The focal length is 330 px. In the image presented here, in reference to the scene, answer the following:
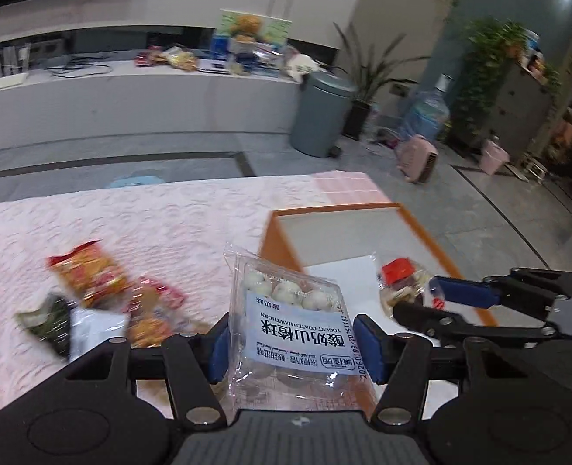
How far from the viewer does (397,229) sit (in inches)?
18.34

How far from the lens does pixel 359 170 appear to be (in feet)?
5.32

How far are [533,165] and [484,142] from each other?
4.054ft

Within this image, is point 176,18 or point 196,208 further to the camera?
point 176,18

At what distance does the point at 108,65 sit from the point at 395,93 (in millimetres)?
1818

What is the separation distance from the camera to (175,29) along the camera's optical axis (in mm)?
1348

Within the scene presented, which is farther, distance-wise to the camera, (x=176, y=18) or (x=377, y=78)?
(x=377, y=78)

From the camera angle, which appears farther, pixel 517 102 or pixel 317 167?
pixel 517 102

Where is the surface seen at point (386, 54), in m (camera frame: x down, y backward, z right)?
(-1.017, -1.592, 0.557)

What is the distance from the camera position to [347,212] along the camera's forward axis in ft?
1.33

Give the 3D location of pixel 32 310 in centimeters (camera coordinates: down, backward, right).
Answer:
(9.0, -29.5, -30.8)

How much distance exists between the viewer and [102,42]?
4.071 ft

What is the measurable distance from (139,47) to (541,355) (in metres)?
1.83

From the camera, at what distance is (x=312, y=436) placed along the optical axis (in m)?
0.05

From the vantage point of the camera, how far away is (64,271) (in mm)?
308

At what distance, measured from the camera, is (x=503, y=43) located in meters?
1.70

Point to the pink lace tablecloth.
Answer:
[80, 222]

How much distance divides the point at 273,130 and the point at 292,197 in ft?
3.85
